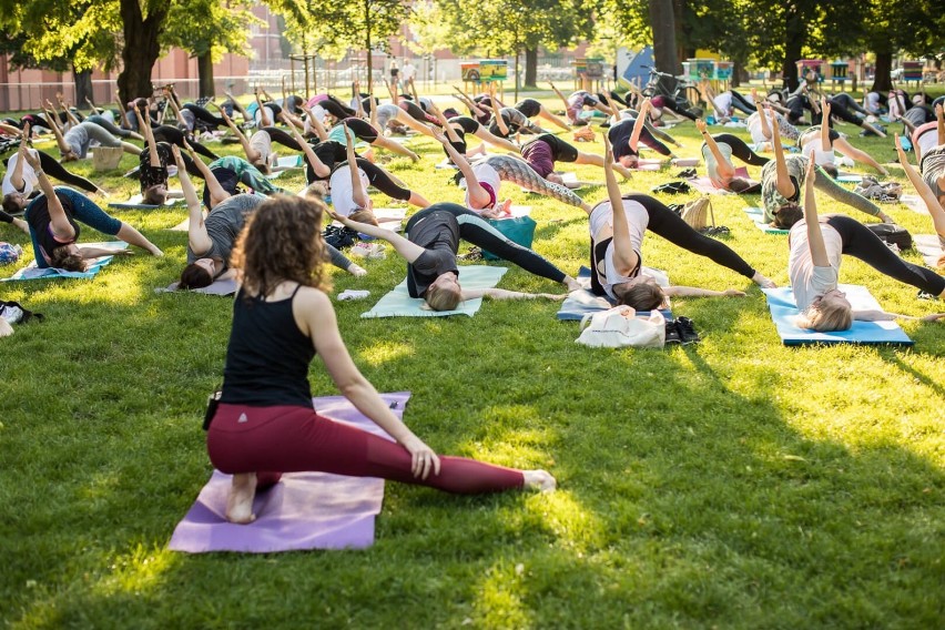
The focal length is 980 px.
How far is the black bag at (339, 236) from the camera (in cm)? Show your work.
Opposite edges: (323, 237), (359, 237)
Real size ≈ 39.5 cm
Apparent size = 359 - 323 = 36 px
Distance = focal length * real size / apparent size = 980 * 39.5 / 36 = 1075.3 cm
